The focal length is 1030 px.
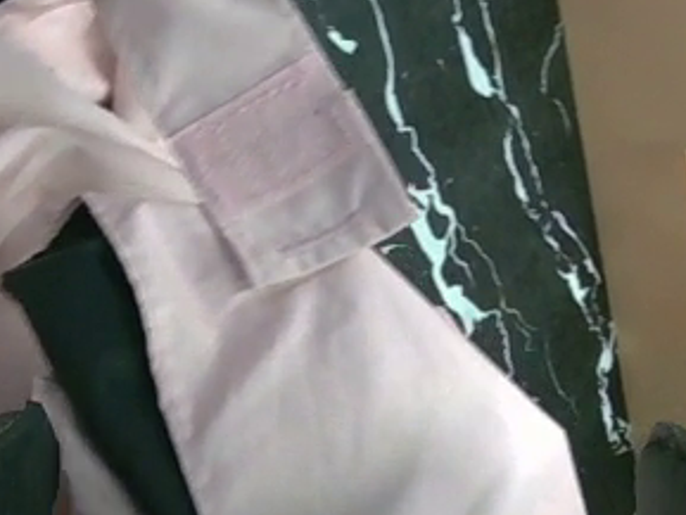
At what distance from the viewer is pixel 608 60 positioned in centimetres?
37.4

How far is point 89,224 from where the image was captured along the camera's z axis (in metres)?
0.162

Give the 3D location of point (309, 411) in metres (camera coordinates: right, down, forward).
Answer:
(-0.005, 0.023, 0.154)

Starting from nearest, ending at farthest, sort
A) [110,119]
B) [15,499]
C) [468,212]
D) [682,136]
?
[15,499] → [110,119] → [468,212] → [682,136]

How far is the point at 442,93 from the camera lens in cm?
33.0

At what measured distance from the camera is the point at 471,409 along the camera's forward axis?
0.162 meters

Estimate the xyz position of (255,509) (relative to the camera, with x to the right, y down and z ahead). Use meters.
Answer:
(-0.013, 0.037, 0.148)

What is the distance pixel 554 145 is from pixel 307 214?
0.231 m

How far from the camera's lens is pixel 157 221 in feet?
0.536

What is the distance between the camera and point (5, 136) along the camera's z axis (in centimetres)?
18.0

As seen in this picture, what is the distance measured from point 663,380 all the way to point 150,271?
0.990 feet

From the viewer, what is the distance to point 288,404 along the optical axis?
6.07 inches

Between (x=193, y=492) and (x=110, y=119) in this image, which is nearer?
(x=193, y=492)

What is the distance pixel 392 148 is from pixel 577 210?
0.364 feet

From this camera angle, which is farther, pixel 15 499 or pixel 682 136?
pixel 682 136

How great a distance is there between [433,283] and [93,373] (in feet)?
0.624

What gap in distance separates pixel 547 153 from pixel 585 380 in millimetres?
93

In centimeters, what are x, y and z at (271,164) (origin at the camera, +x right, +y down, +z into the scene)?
(-1.2, -1.5, 16.9)

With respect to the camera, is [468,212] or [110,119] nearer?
[110,119]

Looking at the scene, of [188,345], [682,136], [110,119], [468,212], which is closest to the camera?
[188,345]

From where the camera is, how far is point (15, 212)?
0.178 m

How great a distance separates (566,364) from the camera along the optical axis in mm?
391

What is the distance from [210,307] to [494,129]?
0.696 ft
